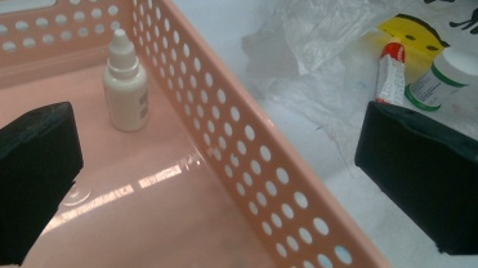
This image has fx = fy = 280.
**If the white dropper bottle located at column 126, row 83 and the red-capped tube were slid sideways until both sat on one line of sight from the camera, which would be hidden behind the other, the red-capped tube or the white dropper bottle located at column 126, row 83?
(1) the red-capped tube
(2) the white dropper bottle**
1

**Would a robot that believes the white dropper bottle located at column 126, row 83 is further left than the white-lidded jar in this view be mistaken?
(1) yes
(2) no**
2

**If the white dropper bottle located at column 126, row 83 were perfectly sharp in this shot, would any blur on the red-capped tube come from it being behind the focus or in front of the focus?
(1) behind the focus
(2) in front of the focus**
1

**If the red-capped tube were packed so it is in the same image column as the white dropper bottle located at column 126, row 83, would that mean pushing it right?
(1) yes
(2) no**
2

